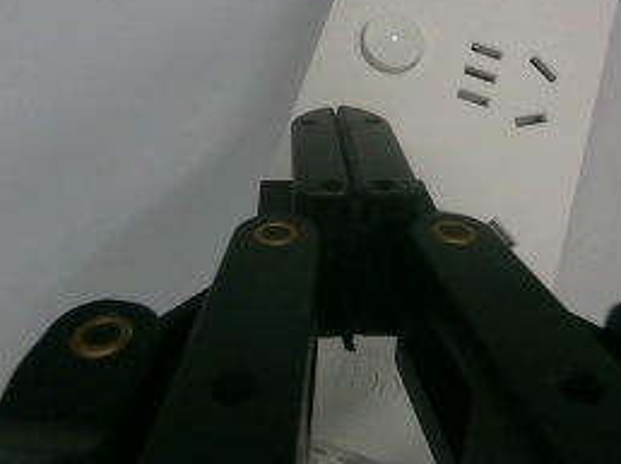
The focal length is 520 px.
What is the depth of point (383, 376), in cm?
9.5
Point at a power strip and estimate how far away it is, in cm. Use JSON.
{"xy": [465, 37], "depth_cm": 12.9}
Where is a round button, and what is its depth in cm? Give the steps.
Position in the image: (393, 37)
Opposite edges: (362, 44), (422, 44)
Size in the image = 422 − 362 = 60 px
Real size ≈ 1.5 cm
Depth = focal length × real size ÷ size in the image = 520 × 1.5 ÷ 60 = 13.0 cm
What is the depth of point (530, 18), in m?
0.13
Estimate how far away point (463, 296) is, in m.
0.06
